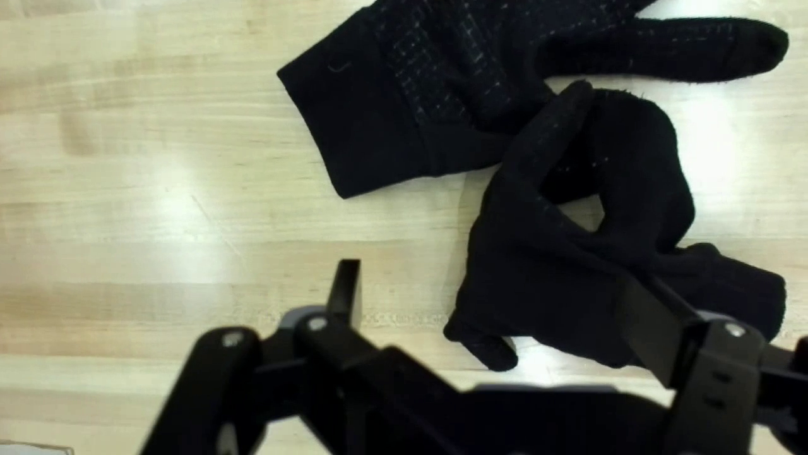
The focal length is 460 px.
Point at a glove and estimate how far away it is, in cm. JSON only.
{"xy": [416, 89], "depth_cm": 22.1}
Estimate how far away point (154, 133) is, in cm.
26.4
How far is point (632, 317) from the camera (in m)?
0.149
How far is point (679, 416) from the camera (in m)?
0.077
